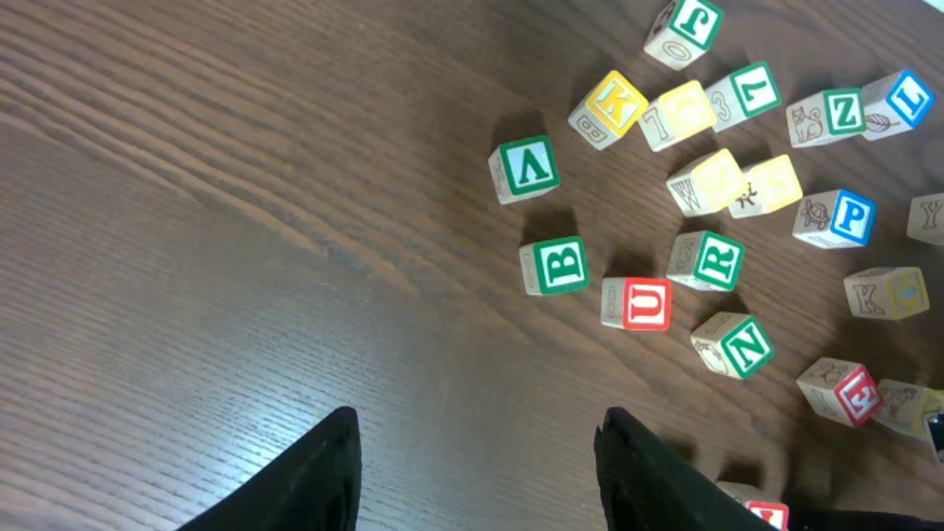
Prompt: Which way, right or left, should the view swing so the shot moves off the wooden cube at (837, 385) and onto the block at (614, 103)?
Response: Left.

Prompt: Turn this picture upside down. Is the wooden cube at (837, 385) then on the left or right of the block at (614, 103)?
Response: Left.

